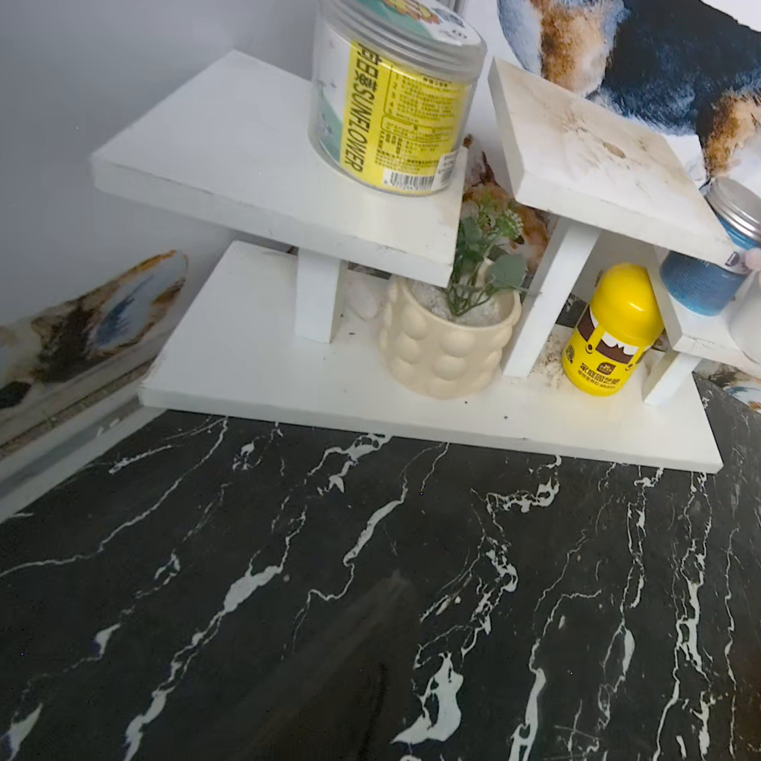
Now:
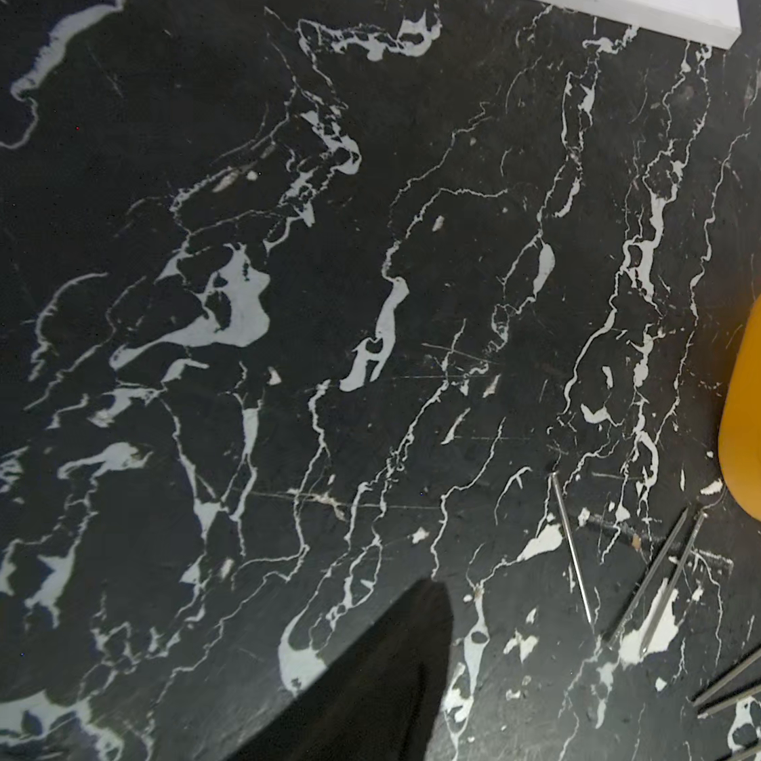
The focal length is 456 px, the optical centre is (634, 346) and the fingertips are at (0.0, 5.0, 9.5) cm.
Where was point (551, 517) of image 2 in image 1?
out of view
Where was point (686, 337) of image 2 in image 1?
[730, 702]
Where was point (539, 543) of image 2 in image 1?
out of view
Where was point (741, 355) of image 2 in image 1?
out of view
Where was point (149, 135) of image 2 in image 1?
[407, 579]
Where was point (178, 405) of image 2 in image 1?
out of view
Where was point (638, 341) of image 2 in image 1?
[698, 708]
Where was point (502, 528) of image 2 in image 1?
out of view
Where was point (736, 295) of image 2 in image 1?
[757, 658]
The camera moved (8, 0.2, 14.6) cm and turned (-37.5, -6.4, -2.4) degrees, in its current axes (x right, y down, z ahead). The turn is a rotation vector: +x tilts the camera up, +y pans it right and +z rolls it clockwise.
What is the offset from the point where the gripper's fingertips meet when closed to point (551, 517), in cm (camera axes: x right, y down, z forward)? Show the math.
Same point in image 1: out of view, so can't triangulate
Depth by eye ≈ 21.9 cm
Right of the camera ≈ -4.0 cm
Down from the camera ≈ 7.7 cm
Offset = (right, down, depth) - fingertips = (-4.0, 7.7, 21.9) - (0.0, 5.0, 9.5) = (-4.0, 2.7, 12.4) cm
If I closed now, would that point be between the fingertips? no
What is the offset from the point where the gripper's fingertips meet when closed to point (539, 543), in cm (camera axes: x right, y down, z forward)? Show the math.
Same point in image 1: out of view, so can't triangulate
Depth by eye ≈ 21.5 cm
Right of the camera ≈ -4.5 cm
Down from the camera ≈ 8.7 cm
Offset = (right, down, depth) - fingertips = (-4.5, 8.7, 21.5) - (0.0, 5.0, 9.5) = (-4.5, 3.7, 12.0) cm
If I closed now, would that point be between the fingertips? no
